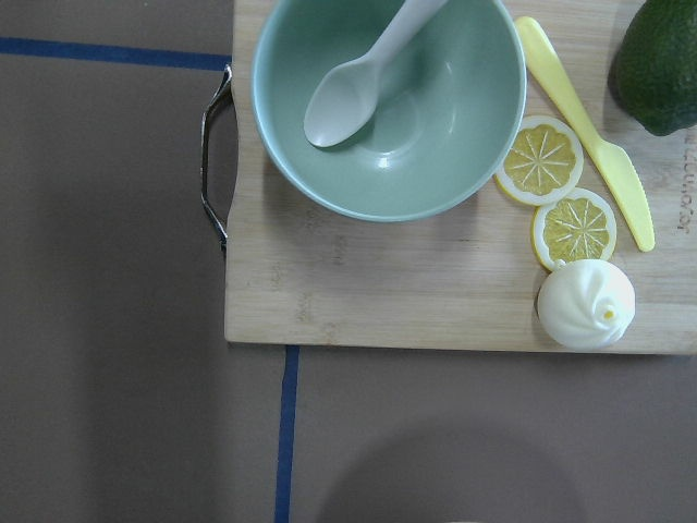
The point at (3,257) vs the point at (493,50): is the first one nearer the camera?
no

What is the depth value of the point at (621,321)?
around 31.0 centimetres

The point at (521,340) is how far from the camera?
around 34.0 centimetres

Can you tell how far the point at (472,411) is from the camera?
around 34.7 centimetres

If you measured straight from the point at (493,50) to the point at (472,411) with a ruler, what would you get?
around 23.0 centimetres

distance from camera to the point at (509,170)?
around 33.1 centimetres

So how far is the point at (509,170) from the point at (3,257)?
around 33.0 centimetres

